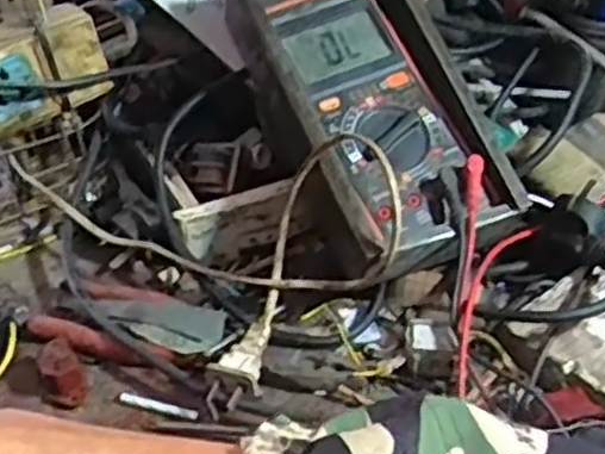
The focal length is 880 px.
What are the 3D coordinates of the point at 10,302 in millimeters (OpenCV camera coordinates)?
(-178, 46, 537)

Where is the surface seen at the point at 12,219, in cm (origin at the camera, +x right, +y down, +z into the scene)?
(-19.9, -0.4, 60.8)

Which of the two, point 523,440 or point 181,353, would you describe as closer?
point 523,440

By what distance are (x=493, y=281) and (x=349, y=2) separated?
20.0cm

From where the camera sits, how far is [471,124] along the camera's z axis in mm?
529

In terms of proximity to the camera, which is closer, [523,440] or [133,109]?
[523,440]

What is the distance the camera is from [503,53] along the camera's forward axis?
27.14 inches

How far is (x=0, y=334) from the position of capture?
51.4 cm

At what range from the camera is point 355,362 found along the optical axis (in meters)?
0.487

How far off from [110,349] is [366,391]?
0.478 feet

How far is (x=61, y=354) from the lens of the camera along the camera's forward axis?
1.571 ft

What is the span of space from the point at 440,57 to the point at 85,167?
25.1 cm

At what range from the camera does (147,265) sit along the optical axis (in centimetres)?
57.0

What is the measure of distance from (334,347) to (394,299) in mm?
59

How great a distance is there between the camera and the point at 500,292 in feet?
1.756

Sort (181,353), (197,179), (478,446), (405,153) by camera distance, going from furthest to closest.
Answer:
(197,179) → (405,153) → (181,353) → (478,446)

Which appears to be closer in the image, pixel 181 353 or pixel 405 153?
pixel 181 353

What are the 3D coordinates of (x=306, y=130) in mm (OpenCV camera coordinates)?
(3, -56, 511)

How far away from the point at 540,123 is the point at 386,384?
313 millimetres

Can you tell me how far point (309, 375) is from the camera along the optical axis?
48.1 centimetres

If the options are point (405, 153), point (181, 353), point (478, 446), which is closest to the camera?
point (478, 446)

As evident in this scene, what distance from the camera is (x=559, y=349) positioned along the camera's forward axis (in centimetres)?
46.2

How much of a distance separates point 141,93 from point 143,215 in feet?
0.369
